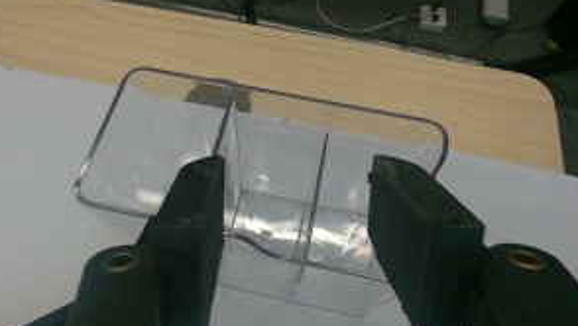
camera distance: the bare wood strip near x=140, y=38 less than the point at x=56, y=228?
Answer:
no
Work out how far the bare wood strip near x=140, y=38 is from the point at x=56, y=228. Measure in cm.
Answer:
16.8 centimeters
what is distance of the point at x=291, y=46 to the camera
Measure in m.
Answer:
0.339 meters
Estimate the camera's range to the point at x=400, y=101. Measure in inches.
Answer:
12.6 inches
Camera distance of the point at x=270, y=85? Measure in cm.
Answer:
31.8 centimeters
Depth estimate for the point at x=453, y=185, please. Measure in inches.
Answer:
10.6 inches
